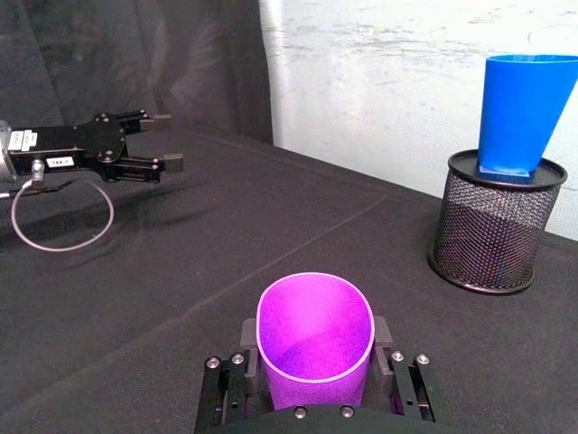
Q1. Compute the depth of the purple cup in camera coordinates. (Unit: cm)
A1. Around 17.6cm.

